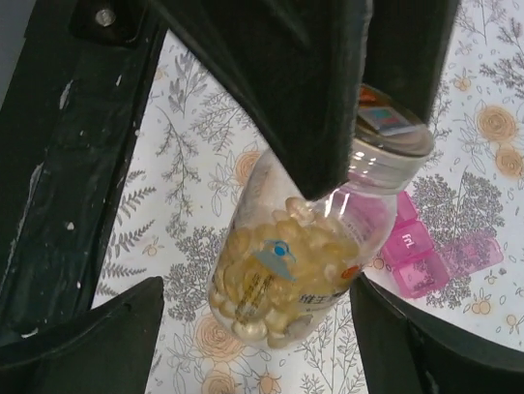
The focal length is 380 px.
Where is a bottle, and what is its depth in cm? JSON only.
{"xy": [293, 254], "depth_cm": 11.2}
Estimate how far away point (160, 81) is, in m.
0.362
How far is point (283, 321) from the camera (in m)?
0.130
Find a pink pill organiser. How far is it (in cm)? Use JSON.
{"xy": [422, 268], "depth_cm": 32.5}
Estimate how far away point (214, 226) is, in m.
0.329
